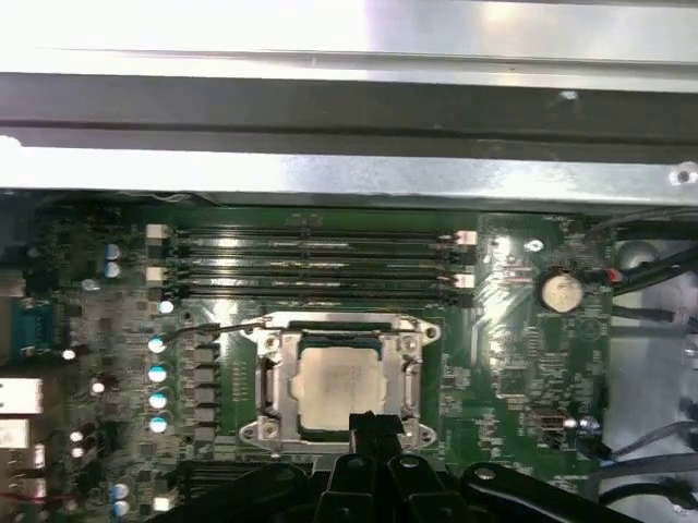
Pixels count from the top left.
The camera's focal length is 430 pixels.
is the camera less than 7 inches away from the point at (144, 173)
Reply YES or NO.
YES
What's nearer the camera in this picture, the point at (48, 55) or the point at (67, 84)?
The point at (67, 84)
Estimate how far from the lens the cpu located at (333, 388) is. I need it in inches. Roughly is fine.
9 inches
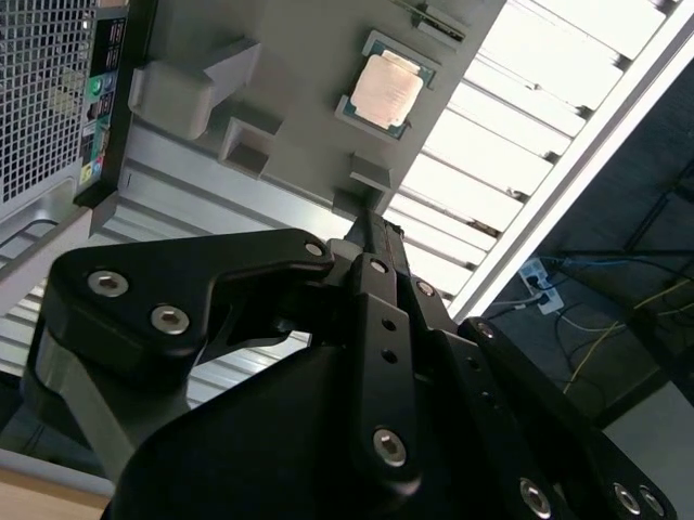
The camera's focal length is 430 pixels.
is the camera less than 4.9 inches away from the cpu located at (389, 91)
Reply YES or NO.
NO
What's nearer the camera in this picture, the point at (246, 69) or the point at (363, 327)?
The point at (363, 327)
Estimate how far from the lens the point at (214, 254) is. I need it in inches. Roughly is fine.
4 inches
